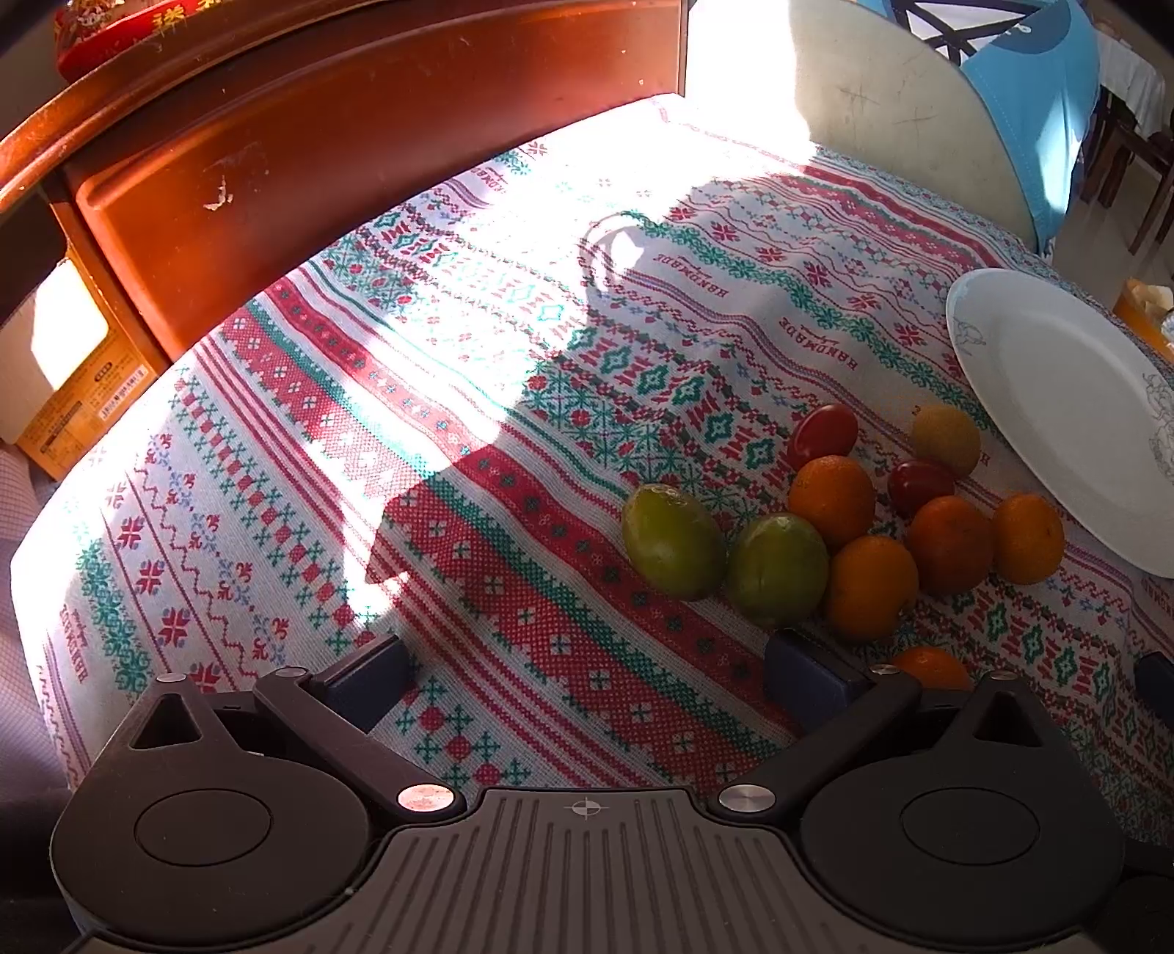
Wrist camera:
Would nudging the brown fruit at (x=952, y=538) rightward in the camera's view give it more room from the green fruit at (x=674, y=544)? yes
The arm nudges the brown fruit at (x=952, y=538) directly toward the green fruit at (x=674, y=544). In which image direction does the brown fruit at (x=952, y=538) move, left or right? left
